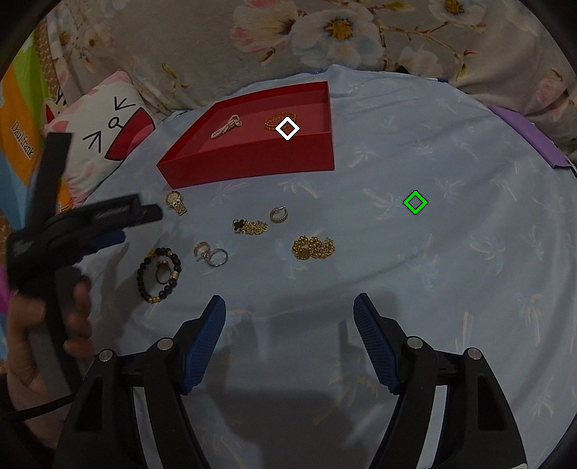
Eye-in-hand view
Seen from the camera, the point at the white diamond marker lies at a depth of 13.1 inches.
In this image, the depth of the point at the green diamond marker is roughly 7.6 inches.
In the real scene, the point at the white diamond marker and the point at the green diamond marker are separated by 9.5 inches, point to point.
